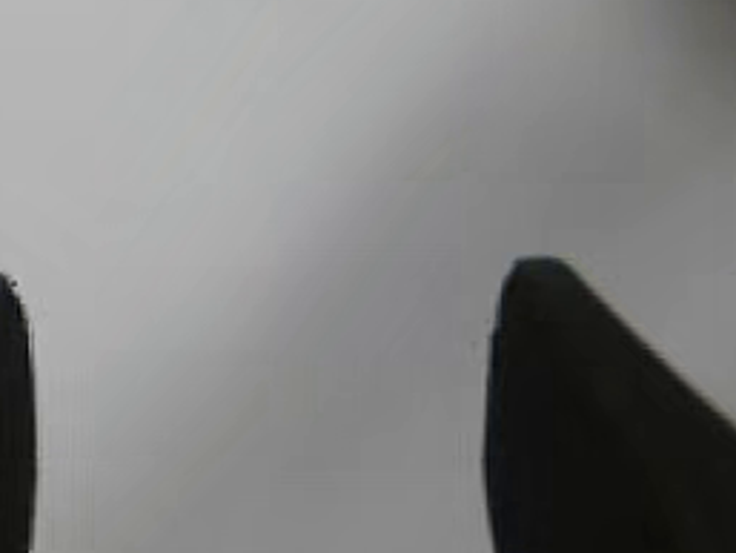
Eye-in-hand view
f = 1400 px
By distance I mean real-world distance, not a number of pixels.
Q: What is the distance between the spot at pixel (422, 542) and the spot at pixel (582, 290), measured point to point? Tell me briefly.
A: It's about 23.3 cm.
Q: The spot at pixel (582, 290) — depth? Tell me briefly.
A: The depth is 11.5 cm.
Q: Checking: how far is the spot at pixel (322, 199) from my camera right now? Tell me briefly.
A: About 31.9 cm from the camera.
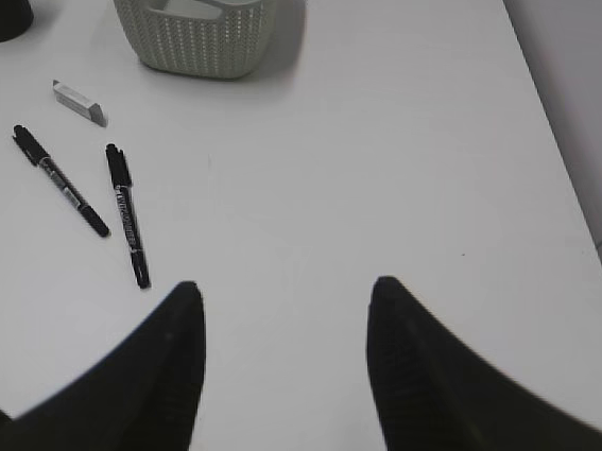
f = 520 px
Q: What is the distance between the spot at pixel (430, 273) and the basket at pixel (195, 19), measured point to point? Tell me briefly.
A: It's about 28.4 cm.
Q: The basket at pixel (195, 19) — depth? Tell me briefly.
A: The depth is 43.7 cm.
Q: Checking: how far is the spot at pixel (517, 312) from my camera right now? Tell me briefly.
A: About 38.4 cm from the camera.
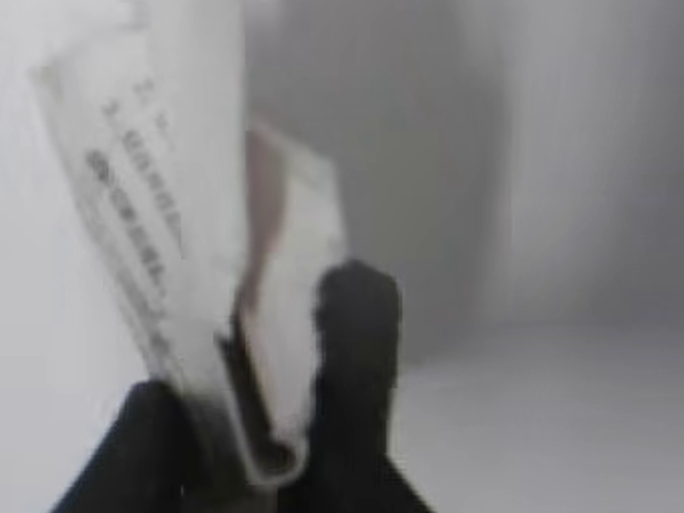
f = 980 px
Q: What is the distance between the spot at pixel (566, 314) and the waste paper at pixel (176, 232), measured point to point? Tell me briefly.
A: It's about 5.7 cm.
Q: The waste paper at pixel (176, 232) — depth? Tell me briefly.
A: The depth is 10.7 cm.
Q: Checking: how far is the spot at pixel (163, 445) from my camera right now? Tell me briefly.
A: About 9.9 cm from the camera.
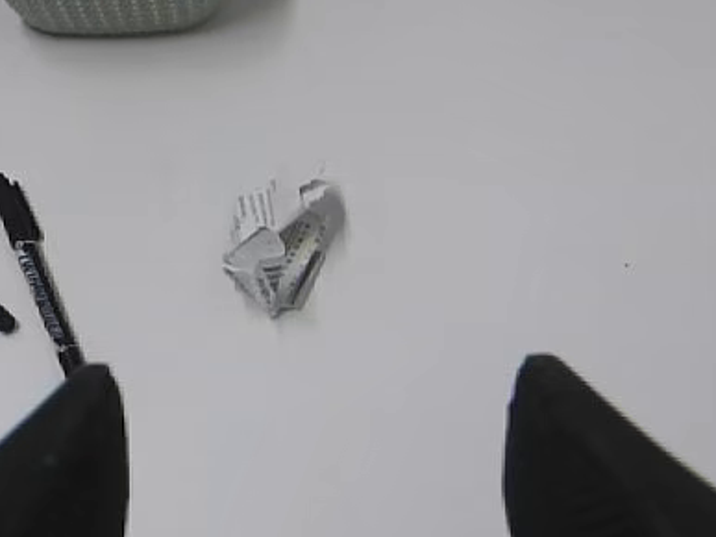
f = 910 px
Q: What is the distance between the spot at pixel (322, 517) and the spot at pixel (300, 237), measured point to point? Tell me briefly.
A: It's about 12.3 cm.
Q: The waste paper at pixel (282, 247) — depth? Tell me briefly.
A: The depth is 39.6 cm.
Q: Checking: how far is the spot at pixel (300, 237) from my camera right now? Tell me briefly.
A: About 40.5 cm from the camera.
